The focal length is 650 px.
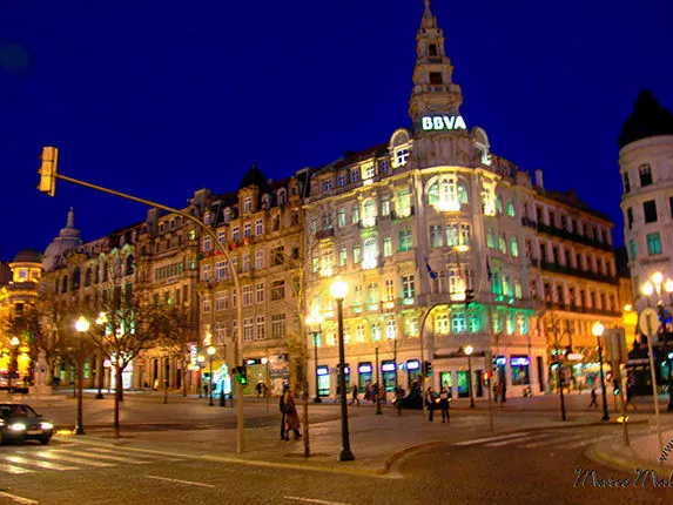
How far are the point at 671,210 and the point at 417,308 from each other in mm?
22042

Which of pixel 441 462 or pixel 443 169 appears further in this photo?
pixel 443 169

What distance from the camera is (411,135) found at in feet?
184

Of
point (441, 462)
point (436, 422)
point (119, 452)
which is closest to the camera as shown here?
point (441, 462)

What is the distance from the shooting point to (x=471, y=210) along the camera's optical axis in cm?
5385

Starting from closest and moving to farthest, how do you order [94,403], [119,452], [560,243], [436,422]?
[119,452]
[436,422]
[94,403]
[560,243]

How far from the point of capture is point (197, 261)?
7463 cm

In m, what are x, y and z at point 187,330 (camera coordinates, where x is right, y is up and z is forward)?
(-15.85, -8.31, 70.13)

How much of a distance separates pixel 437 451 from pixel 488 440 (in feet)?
10.4

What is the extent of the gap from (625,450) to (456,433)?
9102 millimetres

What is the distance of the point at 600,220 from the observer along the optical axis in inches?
2962

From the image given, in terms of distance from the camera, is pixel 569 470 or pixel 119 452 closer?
pixel 569 470

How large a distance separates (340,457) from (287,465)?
1.31 metres

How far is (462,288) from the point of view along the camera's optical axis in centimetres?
5219

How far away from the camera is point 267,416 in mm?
36663

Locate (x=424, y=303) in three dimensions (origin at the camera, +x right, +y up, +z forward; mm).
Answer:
(7076, -4097, 52312)

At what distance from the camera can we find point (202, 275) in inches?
2920

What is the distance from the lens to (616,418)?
27.9 m

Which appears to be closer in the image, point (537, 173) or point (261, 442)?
point (261, 442)

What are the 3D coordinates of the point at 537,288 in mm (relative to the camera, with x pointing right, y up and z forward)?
(18746, -3340, 60530)

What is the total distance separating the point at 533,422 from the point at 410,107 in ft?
121

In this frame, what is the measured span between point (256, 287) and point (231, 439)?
45534 mm

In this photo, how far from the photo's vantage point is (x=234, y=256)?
70796 millimetres
